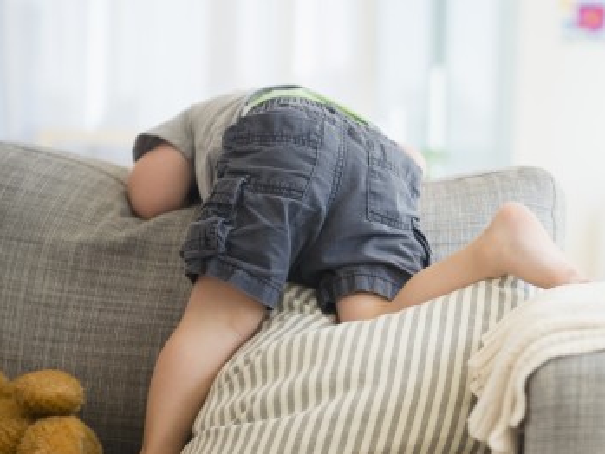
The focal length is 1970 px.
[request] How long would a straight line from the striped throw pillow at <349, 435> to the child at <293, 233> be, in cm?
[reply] 36.0
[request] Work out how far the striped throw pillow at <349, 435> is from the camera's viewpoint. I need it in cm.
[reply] 216.3
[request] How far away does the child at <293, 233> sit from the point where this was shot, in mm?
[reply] 2426
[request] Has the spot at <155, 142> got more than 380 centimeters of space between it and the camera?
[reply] No.
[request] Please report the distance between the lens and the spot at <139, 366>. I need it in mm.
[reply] 2465
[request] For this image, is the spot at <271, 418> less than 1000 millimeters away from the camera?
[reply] No.
